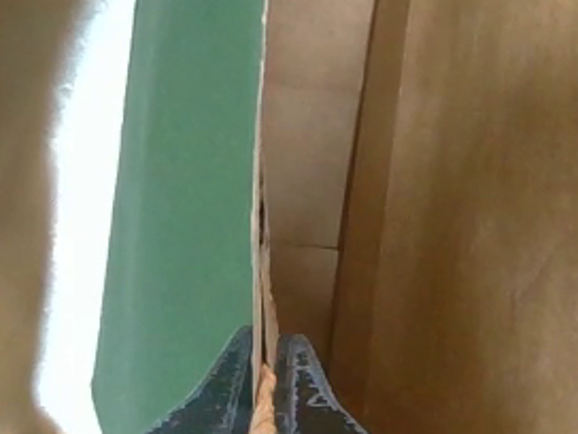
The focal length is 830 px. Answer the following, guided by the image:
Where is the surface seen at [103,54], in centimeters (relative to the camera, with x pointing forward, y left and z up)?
(39.3, 8.6, 7.5)

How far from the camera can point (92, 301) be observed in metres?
0.398

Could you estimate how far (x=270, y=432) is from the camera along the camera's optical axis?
9.6cm

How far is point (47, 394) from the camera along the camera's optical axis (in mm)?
402

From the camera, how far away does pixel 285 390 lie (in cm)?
11.1

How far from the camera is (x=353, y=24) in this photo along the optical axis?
0.374m

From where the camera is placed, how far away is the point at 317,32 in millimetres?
373

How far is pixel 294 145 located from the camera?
37.7 cm

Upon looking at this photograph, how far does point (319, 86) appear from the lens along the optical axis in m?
0.376

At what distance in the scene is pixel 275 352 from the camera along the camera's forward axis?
0.437 ft
